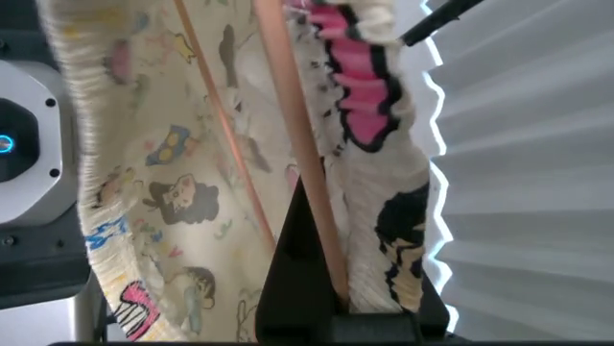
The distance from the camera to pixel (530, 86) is 106.1cm.
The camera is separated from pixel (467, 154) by 125.4cm.
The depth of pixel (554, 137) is 98.7cm.
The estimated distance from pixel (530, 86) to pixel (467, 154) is 31.9cm.
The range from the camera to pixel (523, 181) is 107.0cm.
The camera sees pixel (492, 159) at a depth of 116.5cm.
